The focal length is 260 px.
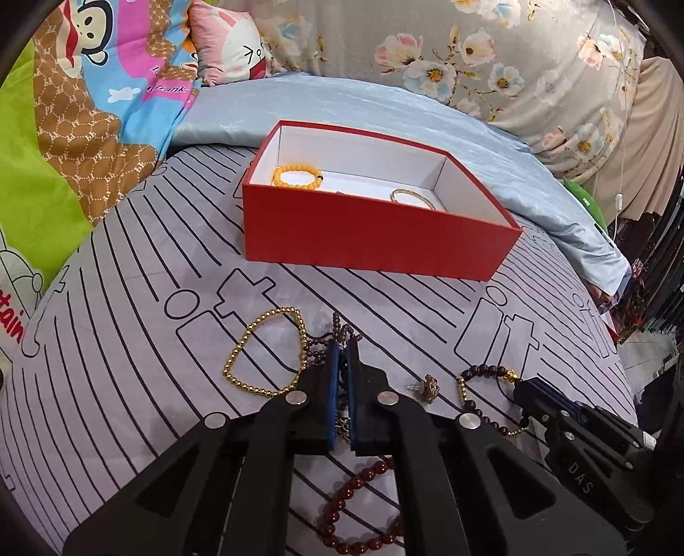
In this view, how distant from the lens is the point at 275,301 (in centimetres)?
17.5

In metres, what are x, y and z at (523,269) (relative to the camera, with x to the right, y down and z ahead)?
(0.223, -0.010, 0.268)

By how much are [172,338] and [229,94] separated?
24.30 inches

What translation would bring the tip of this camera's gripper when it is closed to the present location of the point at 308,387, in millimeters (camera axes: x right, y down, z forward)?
(-11, 2, -48)

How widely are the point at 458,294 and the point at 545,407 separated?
12.3 centimetres

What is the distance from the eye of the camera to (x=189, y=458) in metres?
0.046

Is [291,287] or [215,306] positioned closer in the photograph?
[215,306]

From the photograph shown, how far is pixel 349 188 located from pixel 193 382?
0.261 m

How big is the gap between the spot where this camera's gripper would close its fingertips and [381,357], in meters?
0.044

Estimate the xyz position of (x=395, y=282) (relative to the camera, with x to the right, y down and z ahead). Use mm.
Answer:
(43, 3, 210)

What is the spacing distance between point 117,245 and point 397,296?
250 millimetres

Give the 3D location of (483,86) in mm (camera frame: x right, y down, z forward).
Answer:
(605, -821, 785)

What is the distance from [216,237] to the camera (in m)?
0.205

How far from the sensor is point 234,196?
25.0 centimetres

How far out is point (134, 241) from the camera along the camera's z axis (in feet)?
0.588

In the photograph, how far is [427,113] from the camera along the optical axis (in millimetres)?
762

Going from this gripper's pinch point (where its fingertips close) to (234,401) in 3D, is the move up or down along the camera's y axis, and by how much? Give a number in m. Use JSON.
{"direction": "down", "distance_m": 0.033}

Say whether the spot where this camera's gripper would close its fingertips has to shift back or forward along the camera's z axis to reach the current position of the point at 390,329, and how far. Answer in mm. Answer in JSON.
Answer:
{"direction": "forward", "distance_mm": 47}

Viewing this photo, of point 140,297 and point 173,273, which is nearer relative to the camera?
point 140,297

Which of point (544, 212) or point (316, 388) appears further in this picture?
point (544, 212)

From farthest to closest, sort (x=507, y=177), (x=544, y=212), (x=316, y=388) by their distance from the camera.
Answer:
(x=507, y=177) > (x=544, y=212) > (x=316, y=388)

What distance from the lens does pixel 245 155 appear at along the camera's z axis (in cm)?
32.1

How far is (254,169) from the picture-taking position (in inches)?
6.78

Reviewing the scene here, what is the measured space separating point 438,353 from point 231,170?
0.299 m

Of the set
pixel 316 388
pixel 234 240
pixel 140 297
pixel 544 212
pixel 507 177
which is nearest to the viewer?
pixel 316 388

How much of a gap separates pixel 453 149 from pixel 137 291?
21.51 inches

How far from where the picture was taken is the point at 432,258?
207 millimetres
